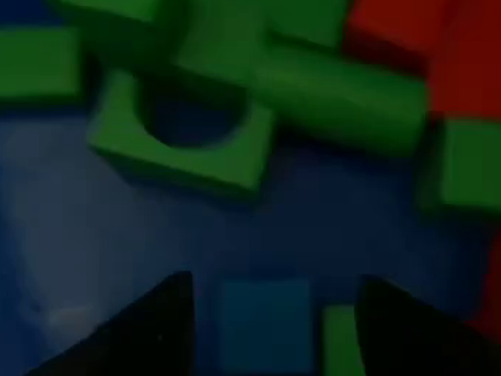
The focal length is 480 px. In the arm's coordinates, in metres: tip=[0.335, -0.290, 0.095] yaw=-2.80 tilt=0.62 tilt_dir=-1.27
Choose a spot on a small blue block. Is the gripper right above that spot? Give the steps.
Small blue block: pixel (267, 322)
Spot straight below the gripper: (259, 304)
Error right in the image ≈ 0.002 m
Error up in the image ≈ -0.006 m
Image right, in the arm's axes = (cos(yaw), sin(yaw)) = (cos(-2.80), sin(-2.80)) = (-0.942, -0.335)
Image up, in the arm's axes = (-sin(yaw), cos(yaw)) = (0.335, -0.942)
Move = error right · image right + error up · image up = 0.002 · (-0.942, -0.335) + (-0.006) · (0.335, -0.942) = (-0.004, 0.005) m
Target = tip + move = (0.335, -0.290) + (-0.004, 0.005) = (0.331, -0.285) m
Distance to move = √((-0.004)² + 0.005²) = 0.006 m
Lined up (within 0.02 m)? 0.006 < 0.02, so yes
